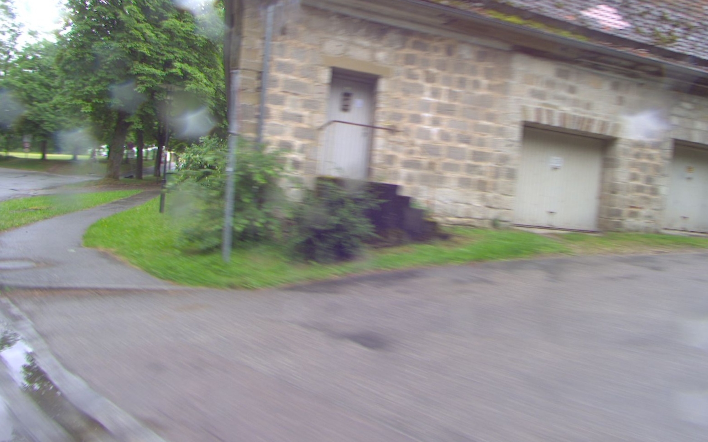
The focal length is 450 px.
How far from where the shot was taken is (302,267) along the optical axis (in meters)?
6.70

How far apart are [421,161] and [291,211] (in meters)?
3.08

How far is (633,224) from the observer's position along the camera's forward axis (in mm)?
10566

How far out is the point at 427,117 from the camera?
29.5 feet

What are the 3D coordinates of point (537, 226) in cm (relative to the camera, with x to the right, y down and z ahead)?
(432, 11, 1035)

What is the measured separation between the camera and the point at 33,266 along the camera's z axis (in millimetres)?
6353

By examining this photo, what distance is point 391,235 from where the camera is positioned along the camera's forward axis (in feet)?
25.1

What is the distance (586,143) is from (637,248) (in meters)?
2.92

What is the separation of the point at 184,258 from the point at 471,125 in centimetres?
600

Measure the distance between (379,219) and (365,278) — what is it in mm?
1612

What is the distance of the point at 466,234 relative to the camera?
8.48 metres

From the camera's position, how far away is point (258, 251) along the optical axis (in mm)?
7516

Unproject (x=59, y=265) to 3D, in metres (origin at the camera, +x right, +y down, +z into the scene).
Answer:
(-4.13, 0.59, 6.57)

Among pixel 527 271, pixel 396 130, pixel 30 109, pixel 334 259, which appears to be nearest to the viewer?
pixel 527 271

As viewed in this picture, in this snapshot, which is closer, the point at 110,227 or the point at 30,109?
the point at 110,227

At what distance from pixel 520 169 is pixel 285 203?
5.56 m

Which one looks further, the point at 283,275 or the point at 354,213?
the point at 354,213

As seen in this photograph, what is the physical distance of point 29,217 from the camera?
10.9 m

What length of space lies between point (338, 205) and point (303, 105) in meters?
2.51

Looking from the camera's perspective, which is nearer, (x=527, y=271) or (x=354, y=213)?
(x=527, y=271)

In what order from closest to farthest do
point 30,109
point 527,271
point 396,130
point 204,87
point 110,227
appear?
point 527,271 → point 396,130 → point 110,227 → point 204,87 → point 30,109

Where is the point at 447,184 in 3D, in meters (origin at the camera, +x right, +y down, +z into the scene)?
(1.93, -0.74, 9.22)

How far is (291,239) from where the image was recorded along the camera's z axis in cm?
704
